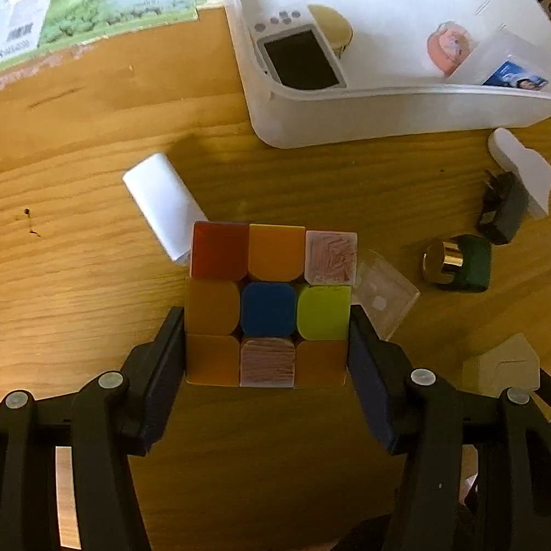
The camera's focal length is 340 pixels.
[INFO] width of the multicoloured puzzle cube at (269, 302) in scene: 0.050 metres
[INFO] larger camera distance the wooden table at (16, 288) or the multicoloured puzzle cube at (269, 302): The wooden table
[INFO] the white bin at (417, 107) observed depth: 0.177 metres
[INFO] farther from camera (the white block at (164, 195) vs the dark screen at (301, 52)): The dark screen
